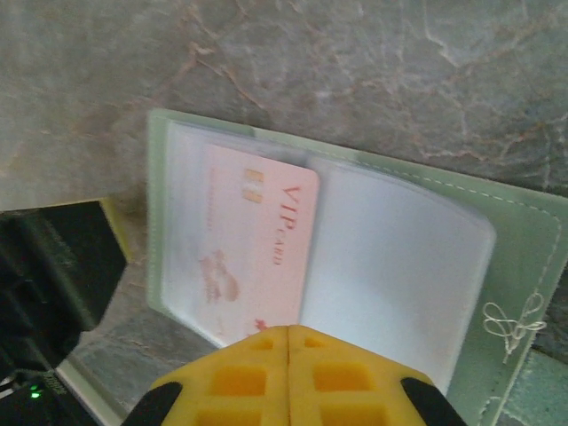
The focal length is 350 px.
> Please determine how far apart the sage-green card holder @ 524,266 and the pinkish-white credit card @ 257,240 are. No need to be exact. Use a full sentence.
The distance from the sage-green card holder @ 524,266 to the pinkish-white credit card @ 257,240 is 87mm.
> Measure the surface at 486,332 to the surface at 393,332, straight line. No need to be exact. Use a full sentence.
The segment joining the surface at 486,332 and the surface at 393,332 has a length of 26mm.
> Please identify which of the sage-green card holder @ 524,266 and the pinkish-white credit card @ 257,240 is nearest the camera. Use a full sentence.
Of the sage-green card holder @ 524,266 and the pinkish-white credit card @ 257,240, the shallower in depth is the sage-green card holder.
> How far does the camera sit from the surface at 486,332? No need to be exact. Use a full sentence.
The surface at 486,332 has a depth from the camera of 98mm.
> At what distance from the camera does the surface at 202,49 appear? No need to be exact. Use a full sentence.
As far as I can tell, the surface at 202,49 is 144mm from the camera.
